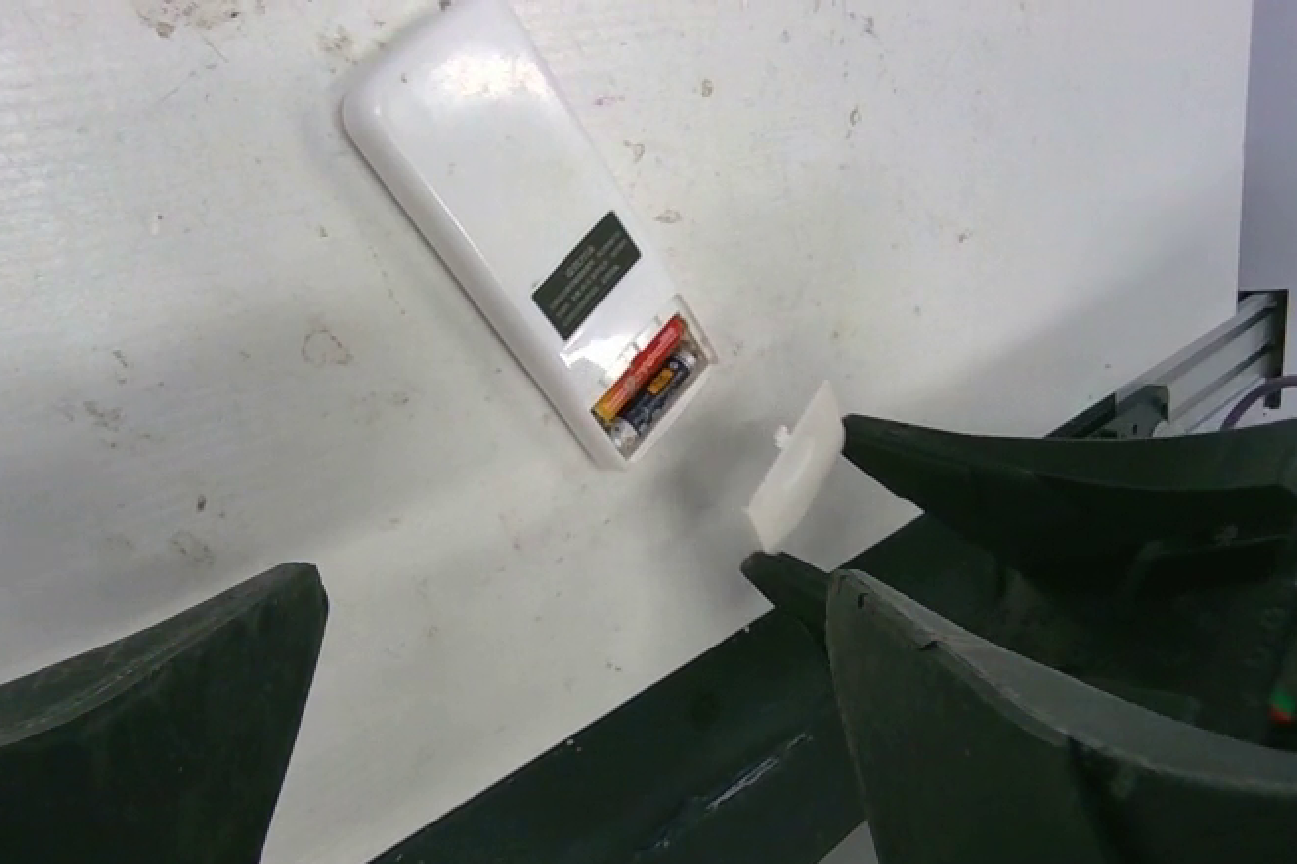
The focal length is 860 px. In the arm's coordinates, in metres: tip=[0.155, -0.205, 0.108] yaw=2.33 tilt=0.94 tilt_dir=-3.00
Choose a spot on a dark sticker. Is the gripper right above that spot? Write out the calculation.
Dark sticker: at (568, 295)
Where the gripper would land: (349, 496)
Error right in the picture ≈ 0.058 m
Error up in the picture ≈ 0.054 m
Picture right, in the arm's axes = (cos(yaw), sin(yaw)) = (cos(2.33), sin(2.33)) = (-0.688, 0.725)
Picture up, in the arm's axes = (-sin(yaw), cos(yaw)) = (-0.725, -0.688)
Move = error right · picture right + error up · picture up = 0.058 · (-0.688, 0.725) + 0.054 · (-0.725, -0.688) = (-0.079, 0.005) m
Goal = tip + move = (0.155, -0.205) + (-0.079, 0.005) = (0.076, -0.200) m
Distance to move = √((-0.079)² + 0.005²) = 0.079 m
Lined up (within 0.02 m)? 0.079 ≥ 0.02, so no
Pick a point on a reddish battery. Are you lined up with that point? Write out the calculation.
Reddish battery: at (667, 337)
Where the gripper would land: (349, 496)
Error right in the picture ≈ 0.098 m
Error up in the picture ≈ 0.042 m
Picture right, in the arm's axes = (cos(yaw), sin(yaw)) = (cos(2.33), sin(2.33)) = (-0.688, 0.725)
Picture up, in the arm's axes = (-sin(yaw), cos(yaw)) = (-0.725, -0.688)
Move = error right · picture right + error up · picture up = 0.098 · (-0.688, 0.725) + 0.042 · (-0.725, -0.688) = (-0.098, 0.042) m
Goal = tip + move = (0.155, -0.205) + (-0.098, 0.042) = (0.057, -0.163) m
Distance to move = √((-0.098)² + 0.042²) = 0.107 m
Lined up (within 0.02 m)? 0.107 ≥ 0.02, so no
